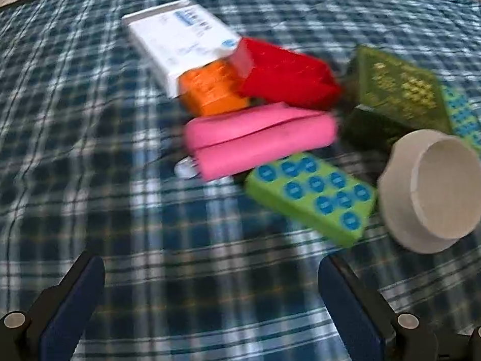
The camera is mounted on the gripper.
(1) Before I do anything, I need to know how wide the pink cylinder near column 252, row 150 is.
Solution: I'd estimate 0.6 in.
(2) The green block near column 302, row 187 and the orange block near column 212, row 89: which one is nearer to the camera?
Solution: the green block
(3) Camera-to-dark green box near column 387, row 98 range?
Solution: It's roughly 6.0 in from the lens.
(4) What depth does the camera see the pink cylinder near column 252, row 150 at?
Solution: The camera is 5.6 in from the pink cylinder near column 252, row 150.
